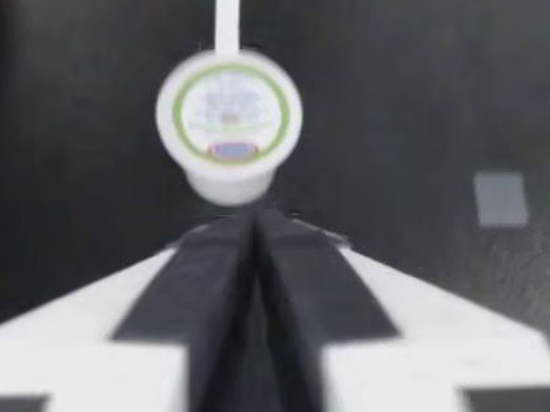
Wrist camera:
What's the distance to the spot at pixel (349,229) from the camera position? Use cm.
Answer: Looks like 30.9 centimeters.
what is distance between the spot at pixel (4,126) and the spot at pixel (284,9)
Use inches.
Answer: 4.8 inches or so.
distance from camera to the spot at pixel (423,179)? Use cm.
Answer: Roughly 31.7 centimeters.
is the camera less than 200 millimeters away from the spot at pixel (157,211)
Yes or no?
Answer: No
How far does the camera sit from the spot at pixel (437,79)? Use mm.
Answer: About 334 millimeters.
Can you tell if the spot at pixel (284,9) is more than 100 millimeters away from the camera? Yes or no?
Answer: Yes
